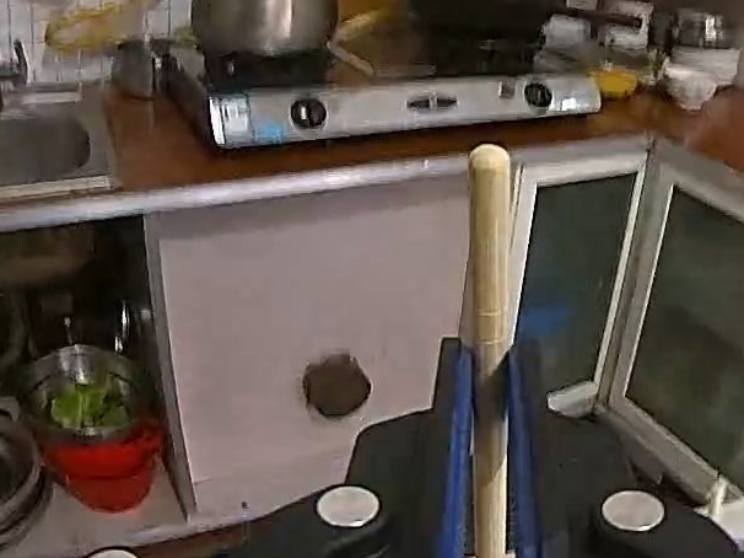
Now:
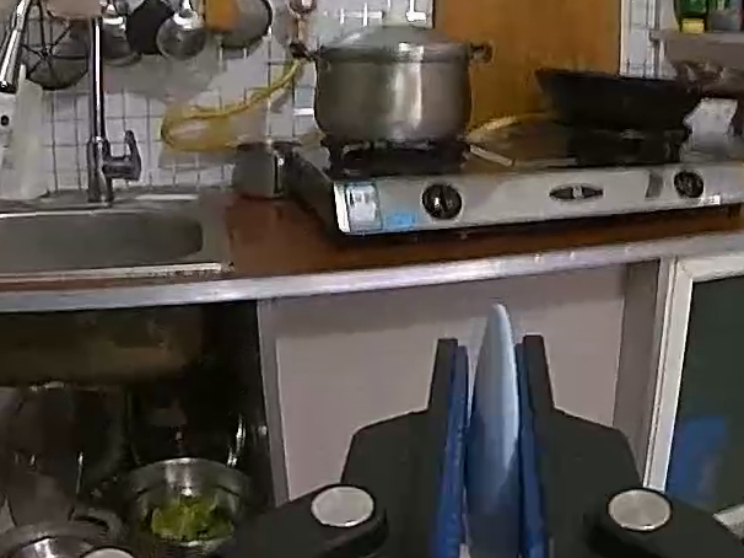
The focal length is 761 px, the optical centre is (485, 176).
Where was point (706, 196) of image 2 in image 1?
[554, 105]
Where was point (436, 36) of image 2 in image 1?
out of view
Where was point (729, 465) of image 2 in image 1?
[569, 349]
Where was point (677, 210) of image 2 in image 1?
[525, 120]
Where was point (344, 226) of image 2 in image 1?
[219, 139]
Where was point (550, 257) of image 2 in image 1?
[406, 165]
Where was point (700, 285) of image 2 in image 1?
[543, 189]
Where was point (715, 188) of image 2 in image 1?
[563, 98]
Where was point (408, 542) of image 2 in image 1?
on the gripper
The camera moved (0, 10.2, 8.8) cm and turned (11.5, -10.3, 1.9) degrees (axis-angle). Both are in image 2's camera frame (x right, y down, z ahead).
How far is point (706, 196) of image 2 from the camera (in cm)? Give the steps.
In image 1: (554, 105)
Lens distortion: small
With the camera's turn undone = (554, 105) rotated by (-11.5, 10.3, -1.9) degrees = (696, 254)
Parallax in y = 254 − 196 = 58 px
Pixels from centre = 254 − 176 = 78 px
Depth = (focal length × move down − pixels from centre × move ahead) / parallax = (761 × 10.2 − 78 × 8.8) / 58 = (7762.2 − 686.4) / 58 = 7075.8 / 58 = 122.0 cm
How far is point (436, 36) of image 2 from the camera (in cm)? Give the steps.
In image 1: out of view, so can't triangulate
Depth by eye ≈ 113.2 cm
